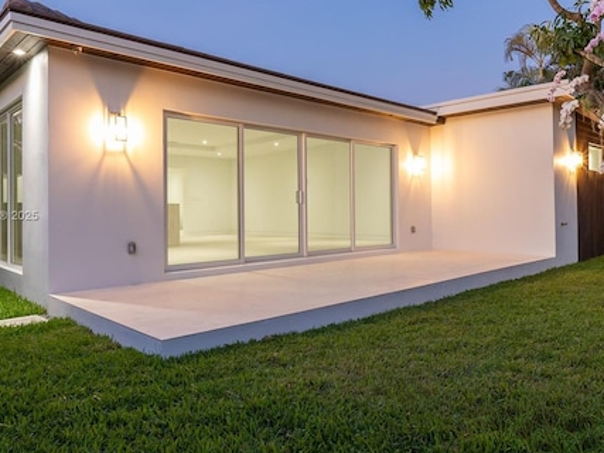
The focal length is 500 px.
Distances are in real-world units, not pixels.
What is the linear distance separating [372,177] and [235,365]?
669 cm

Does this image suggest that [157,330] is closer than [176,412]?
No

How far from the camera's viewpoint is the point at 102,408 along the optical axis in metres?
2.85

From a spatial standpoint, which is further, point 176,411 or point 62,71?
point 62,71

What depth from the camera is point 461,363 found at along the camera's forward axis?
3.53m

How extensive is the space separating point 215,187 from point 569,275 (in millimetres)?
5825

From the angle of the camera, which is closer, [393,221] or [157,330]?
[157,330]

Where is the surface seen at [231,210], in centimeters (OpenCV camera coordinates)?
(-111, -26, 785)

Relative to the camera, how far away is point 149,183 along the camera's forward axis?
624cm

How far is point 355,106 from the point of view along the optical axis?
28.0ft

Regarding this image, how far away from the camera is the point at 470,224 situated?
1000 cm

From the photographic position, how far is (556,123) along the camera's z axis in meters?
8.96

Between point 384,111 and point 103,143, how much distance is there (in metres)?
5.08

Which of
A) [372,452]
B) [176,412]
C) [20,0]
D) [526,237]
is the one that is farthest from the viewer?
[526,237]

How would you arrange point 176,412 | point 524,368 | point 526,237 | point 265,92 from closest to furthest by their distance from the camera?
point 176,412 < point 524,368 < point 265,92 < point 526,237

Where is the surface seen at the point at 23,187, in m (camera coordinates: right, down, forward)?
(-3.38, -0.47, 6.07)

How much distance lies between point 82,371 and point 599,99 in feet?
19.1

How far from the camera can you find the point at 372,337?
425 cm

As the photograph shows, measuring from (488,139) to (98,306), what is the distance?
783 centimetres

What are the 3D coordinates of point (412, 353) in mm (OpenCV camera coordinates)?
(843, 965, 3798)

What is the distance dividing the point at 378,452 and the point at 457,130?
8835mm

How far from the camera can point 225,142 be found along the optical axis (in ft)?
24.8

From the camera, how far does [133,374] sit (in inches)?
133
